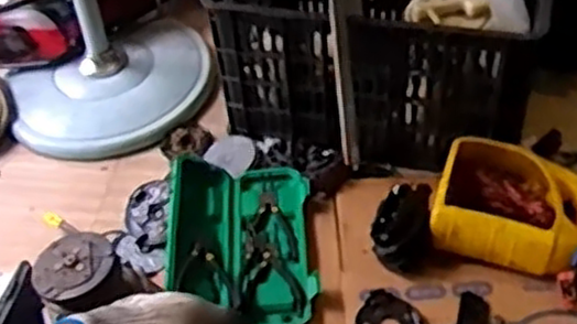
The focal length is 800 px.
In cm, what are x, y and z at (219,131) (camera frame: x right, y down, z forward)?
(-11.9, -5.2, 138.8)

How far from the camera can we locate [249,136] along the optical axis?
133.7 cm

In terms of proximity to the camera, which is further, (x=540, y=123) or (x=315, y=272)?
(x=540, y=123)

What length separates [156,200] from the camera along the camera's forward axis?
1.23 metres

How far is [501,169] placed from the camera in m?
1.21

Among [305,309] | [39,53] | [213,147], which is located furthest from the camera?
[39,53]

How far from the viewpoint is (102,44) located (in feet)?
4.87

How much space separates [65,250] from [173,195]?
29.5cm

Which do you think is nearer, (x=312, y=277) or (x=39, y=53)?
(x=312, y=277)

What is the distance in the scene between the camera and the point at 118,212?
1.28 m

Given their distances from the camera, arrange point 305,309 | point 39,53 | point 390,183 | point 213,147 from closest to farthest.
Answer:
point 305,309
point 390,183
point 213,147
point 39,53

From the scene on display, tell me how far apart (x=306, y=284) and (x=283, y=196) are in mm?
172

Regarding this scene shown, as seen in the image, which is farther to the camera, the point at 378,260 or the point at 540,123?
the point at 540,123

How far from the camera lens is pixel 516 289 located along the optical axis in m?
1.11

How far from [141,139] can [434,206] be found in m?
0.52

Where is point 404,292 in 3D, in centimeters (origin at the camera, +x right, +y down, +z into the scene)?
(16.2, 18.3, 112.1)

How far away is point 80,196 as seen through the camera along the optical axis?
128.5 centimetres

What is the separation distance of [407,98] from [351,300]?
1.055 feet

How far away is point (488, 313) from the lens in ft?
3.54

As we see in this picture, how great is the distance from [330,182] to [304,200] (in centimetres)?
5.1

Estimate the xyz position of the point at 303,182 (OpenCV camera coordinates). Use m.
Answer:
(0.023, 0.032, 1.256)

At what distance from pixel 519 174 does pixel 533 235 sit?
0.15 metres

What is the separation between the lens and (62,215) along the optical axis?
126.2cm
